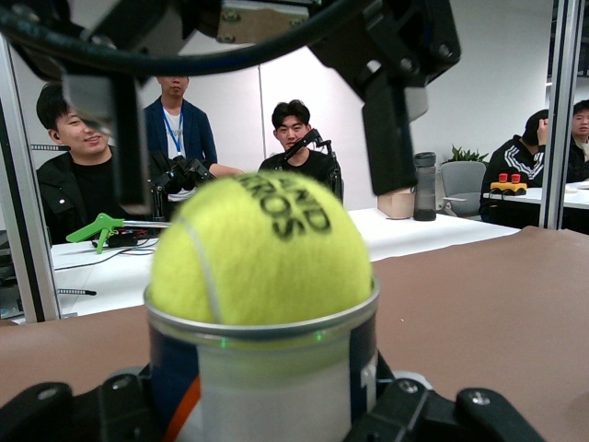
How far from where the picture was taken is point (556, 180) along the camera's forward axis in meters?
0.969

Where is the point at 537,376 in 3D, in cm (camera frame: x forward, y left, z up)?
(39.1, -26.5, -16.7)

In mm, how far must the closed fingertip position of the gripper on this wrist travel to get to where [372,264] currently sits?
647

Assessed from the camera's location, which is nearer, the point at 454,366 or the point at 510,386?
the point at 510,386

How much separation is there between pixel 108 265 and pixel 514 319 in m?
0.882

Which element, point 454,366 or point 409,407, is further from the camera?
point 454,366

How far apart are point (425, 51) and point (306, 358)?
5.90 inches

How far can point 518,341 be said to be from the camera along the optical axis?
46.1 cm

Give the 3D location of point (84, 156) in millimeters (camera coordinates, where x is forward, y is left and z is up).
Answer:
(1324, 796, 257)

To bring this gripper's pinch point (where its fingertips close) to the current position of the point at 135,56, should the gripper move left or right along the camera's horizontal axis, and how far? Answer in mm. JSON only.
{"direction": "left", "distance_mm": 44}

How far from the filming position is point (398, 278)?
69.8cm

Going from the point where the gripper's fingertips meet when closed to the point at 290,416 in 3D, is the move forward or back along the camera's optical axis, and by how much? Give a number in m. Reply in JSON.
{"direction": "back", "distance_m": 0.076}

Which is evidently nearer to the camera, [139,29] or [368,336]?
[368,336]

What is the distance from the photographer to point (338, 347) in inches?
3.66

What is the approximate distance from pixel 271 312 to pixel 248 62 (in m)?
0.083

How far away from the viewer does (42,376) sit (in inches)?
16.54

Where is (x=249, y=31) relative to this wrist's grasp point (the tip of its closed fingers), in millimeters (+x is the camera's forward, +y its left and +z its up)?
(1, 12, 152)

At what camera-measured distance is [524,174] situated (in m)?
1.990

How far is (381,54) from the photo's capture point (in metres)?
0.160

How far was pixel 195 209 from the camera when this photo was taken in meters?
0.096

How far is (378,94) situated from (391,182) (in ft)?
0.142

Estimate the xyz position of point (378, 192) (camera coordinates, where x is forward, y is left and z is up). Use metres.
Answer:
(0.179, -0.041, 0.016)

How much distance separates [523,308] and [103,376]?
595mm

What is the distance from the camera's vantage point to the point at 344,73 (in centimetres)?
17.8

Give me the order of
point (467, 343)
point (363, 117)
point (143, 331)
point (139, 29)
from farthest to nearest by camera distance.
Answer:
point (143, 331)
point (467, 343)
point (363, 117)
point (139, 29)

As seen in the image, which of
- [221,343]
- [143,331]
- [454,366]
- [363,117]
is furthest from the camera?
[143,331]
